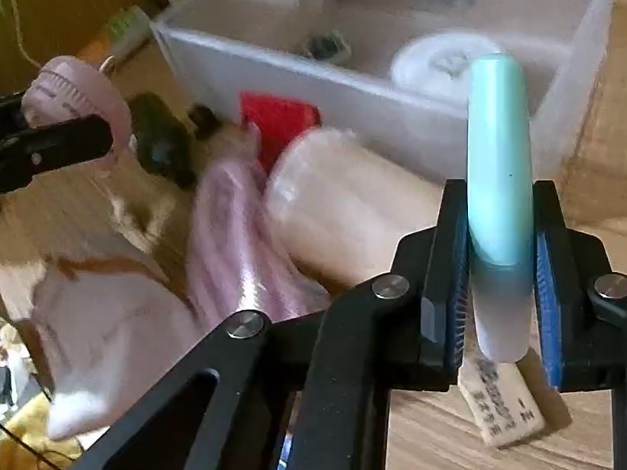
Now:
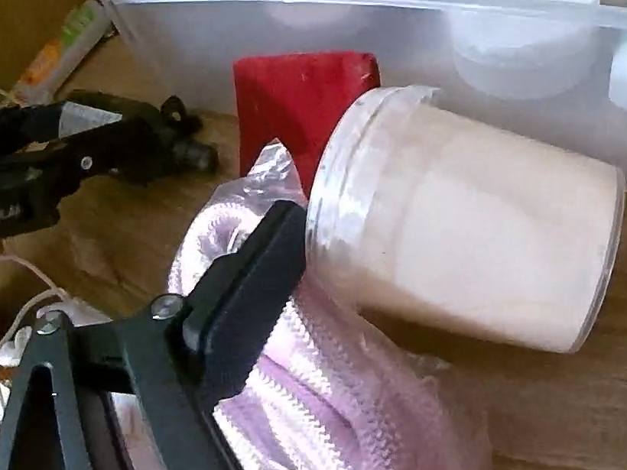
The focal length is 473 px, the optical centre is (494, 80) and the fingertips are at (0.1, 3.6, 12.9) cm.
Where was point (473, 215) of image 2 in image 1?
[355, 212]
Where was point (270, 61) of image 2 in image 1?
[260, 97]
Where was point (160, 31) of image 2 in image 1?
[190, 56]
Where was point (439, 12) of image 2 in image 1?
[358, 88]
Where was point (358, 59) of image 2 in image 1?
[310, 109]
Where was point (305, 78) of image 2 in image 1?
[280, 112]
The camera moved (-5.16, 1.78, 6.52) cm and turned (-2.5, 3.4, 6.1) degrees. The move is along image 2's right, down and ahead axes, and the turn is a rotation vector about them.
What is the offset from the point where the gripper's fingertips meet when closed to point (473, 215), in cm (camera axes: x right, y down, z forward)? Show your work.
In image 1: (355, 212)
Lens distortion: too large to triangulate
Estimated depth ≈ 9.8 cm
Right of the camera = (x - centre x) · depth / focal length = (473 - 494) · 9.8 / 473 = -0.4 cm
Down from the camera = (y - centre y) · depth / focal length = (215 - 80) · 9.8 / 473 = 2.8 cm
Offset = (right, down, depth) - fingertips = (-0.4, 2.8, 9.8) - (0.1, 3.6, 12.9) = (-0.5, -0.8, -3.1) cm
Between the fingers? maybe
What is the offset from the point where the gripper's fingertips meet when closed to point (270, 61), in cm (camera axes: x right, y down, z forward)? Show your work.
In image 1: (260, 97)
Lens distortion: too large to triangulate
Estimated depth ≈ 13.9 cm
Right of the camera ≈ -7.2 cm
Down from the camera ≈ -0.6 cm
Offset = (right, down, depth) - fingertips = (-7.2, -0.6, 13.9) - (0.1, 3.6, 12.9) = (-7.3, -4.2, 1.0) cm
Between the fingers? no
